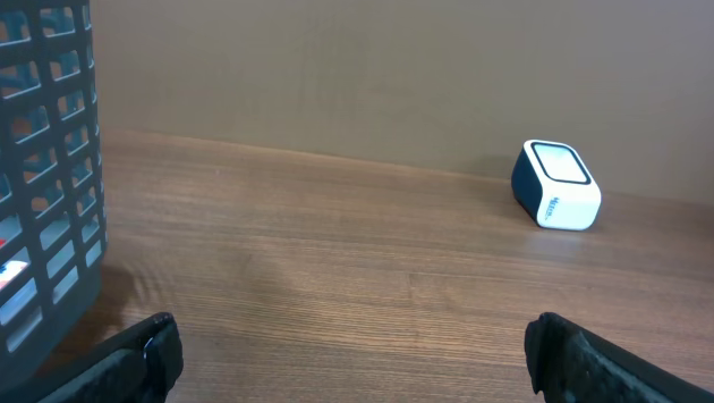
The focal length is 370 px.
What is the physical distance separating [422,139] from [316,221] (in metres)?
0.26

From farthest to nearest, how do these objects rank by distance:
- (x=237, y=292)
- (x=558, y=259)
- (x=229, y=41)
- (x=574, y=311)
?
(x=229, y=41) > (x=558, y=259) > (x=574, y=311) > (x=237, y=292)

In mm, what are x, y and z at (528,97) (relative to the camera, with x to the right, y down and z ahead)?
(271, -165, 577)

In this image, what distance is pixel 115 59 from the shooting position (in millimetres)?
556

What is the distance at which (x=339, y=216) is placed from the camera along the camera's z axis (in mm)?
464

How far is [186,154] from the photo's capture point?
0.55 m

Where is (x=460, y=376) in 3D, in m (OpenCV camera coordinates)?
(0.082, 0.138, 0.288)

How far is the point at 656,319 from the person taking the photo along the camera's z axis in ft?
1.24

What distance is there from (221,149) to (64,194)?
15.21 inches

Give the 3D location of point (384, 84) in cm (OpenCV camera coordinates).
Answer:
(4.3, -18.1, 57.0)

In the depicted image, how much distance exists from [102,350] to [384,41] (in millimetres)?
545

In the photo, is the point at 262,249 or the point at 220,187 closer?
the point at 262,249

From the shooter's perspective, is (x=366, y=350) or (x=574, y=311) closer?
(x=366, y=350)

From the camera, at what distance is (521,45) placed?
1.767 ft

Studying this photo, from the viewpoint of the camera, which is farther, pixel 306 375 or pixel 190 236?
pixel 190 236

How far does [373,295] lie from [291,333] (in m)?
0.09

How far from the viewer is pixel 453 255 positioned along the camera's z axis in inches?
16.73

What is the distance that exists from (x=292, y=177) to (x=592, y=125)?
49.2 cm

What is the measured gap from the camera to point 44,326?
0.21 meters

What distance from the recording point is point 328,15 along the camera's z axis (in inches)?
20.60

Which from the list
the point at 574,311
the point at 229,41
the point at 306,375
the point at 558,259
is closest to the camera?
the point at 306,375

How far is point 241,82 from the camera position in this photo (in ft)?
1.88

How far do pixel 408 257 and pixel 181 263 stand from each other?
9.18 inches
